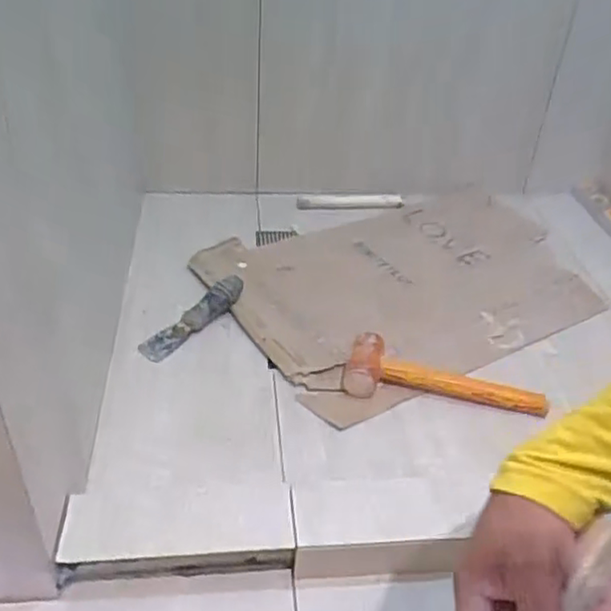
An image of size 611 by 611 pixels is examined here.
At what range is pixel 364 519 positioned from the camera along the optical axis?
2.231ft

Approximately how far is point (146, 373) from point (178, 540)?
13.42 inches

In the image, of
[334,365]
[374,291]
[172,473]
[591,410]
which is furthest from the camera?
[374,291]

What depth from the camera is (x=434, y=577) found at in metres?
0.670

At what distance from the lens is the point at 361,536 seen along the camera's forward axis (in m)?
0.658

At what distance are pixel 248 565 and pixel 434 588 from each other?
0.196 m

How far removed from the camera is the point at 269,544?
2.132 ft

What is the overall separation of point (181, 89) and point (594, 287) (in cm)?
83.9

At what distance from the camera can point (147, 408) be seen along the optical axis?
87.8cm

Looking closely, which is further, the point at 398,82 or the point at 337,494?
the point at 398,82

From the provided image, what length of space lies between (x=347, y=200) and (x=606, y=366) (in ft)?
1.944

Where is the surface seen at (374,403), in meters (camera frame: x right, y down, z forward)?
(0.096, 0.138, 0.909)

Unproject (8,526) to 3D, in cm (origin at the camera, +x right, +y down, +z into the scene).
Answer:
(-27.2, 20.2, 59.2)

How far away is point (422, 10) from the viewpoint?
27.89 inches

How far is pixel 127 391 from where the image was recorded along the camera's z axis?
90.9cm

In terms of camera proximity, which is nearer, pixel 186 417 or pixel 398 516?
pixel 398 516

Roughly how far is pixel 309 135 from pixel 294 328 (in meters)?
0.368

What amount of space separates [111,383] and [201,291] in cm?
24.7

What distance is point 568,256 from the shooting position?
4.117 feet

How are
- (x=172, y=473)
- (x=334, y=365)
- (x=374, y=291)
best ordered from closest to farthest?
(x=172, y=473), (x=334, y=365), (x=374, y=291)

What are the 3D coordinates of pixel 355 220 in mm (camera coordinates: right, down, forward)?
(101, -172, 1305)

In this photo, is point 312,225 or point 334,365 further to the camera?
point 312,225

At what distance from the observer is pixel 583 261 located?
4.064 ft
